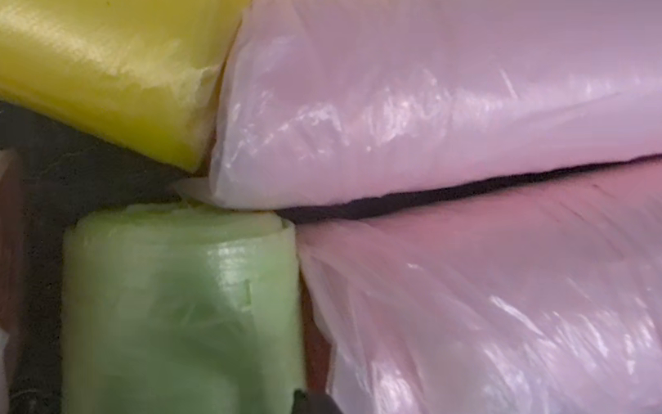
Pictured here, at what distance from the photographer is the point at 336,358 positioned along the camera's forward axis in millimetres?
111

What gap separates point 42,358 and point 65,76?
0.072m

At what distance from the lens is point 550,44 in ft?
0.420

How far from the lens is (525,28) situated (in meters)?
0.125

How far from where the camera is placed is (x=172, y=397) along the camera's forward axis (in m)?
0.097

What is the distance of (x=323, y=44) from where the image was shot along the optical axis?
106 millimetres

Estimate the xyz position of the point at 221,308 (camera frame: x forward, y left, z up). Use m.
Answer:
(0.100, 0.020, -0.017)

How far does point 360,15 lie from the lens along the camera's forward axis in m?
0.108

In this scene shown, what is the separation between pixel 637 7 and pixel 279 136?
0.276 ft

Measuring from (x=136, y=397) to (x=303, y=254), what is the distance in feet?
0.135

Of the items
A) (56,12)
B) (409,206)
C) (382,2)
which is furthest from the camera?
(409,206)

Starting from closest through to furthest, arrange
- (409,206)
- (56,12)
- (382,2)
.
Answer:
(56,12), (382,2), (409,206)

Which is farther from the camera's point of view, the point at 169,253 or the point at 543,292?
the point at 543,292

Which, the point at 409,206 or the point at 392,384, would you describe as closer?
the point at 392,384

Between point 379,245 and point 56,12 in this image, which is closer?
point 56,12

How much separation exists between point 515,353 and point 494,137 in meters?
0.039

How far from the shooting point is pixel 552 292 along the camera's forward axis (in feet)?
0.427

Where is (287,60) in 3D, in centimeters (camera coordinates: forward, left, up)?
(10.4, 0.9, 2.6)

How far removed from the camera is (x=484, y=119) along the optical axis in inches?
4.80

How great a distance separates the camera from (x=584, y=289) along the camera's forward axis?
5.24 inches

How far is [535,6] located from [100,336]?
0.352 feet

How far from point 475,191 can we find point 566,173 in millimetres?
20

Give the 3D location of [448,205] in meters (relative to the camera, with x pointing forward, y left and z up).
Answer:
(0.134, -0.023, 0.001)
